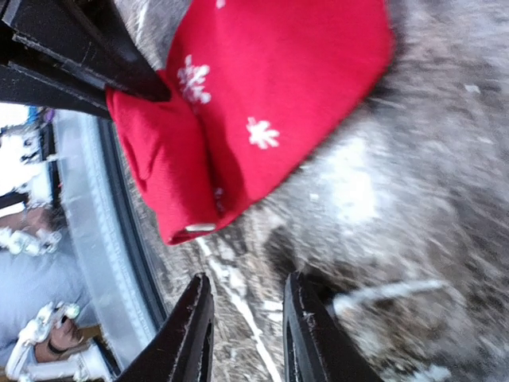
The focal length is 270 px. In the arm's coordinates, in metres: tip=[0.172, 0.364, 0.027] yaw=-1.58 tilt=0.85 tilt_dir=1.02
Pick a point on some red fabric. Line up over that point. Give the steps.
Red fabric: pixel (292, 65)
Going straight down, the gripper lands at: (286, 268)
Offset right in the picture ~ 0.007 m
Offset up in the picture ~ 0.065 m
Picture right, in the arm's axes = (cos(yaw), sin(yaw)) = (cos(-1.58), sin(-1.58)) = (-0.009, -1.000)
Picture up, in the arm's axes = (-sin(yaw), cos(yaw)) = (1.000, -0.009)
Move = offset right * picture right + offset up * picture up = 0.007 * (-0.009, -1.000) + 0.065 * (1.000, -0.009) = (0.065, -0.008) m
New position = tip + move = (0.172, 0.364) + (0.065, -0.008) = (0.237, 0.356) m
Distance to move = sqrt(0.065**2 + (-0.008)**2) = 0.065 m
Already lined up (within 0.02 m)? 0.065 >= 0.02, so no
